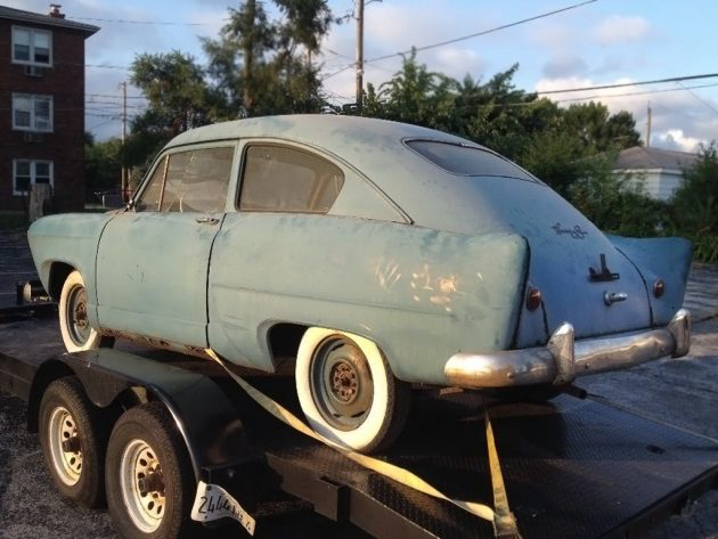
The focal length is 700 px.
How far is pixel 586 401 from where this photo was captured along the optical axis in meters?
4.21

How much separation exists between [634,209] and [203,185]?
67.7 ft

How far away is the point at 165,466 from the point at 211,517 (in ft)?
1.08

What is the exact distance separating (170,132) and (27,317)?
2677 centimetres

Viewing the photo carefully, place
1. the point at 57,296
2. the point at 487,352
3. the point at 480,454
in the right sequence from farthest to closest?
the point at 57,296 > the point at 480,454 > the point at 487,352

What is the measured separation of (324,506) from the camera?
8.98ft

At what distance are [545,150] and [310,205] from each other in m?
19.7

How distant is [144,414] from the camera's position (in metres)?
3.16

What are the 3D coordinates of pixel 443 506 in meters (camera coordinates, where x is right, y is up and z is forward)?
(0.32, -0.89, 2.61)

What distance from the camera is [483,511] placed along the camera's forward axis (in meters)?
2.49

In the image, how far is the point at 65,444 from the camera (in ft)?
12.3

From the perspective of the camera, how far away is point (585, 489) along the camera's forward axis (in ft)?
9.62

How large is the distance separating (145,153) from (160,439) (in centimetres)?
3138

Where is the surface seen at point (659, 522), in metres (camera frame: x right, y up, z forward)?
(1.25, -1.05, 2.89)

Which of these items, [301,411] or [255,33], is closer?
[301,411]

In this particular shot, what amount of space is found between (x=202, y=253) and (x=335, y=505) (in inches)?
58.9

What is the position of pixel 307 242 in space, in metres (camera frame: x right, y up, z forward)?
(-0.23, 0.12, 3.10)

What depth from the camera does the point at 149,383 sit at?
10.4 ft

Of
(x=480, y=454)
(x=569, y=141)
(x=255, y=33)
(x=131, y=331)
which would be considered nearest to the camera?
(x=480, y=454)

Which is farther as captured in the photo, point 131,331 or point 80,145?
point 80,145

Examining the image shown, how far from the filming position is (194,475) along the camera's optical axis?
2936 mm

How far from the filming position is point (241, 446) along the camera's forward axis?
299cm
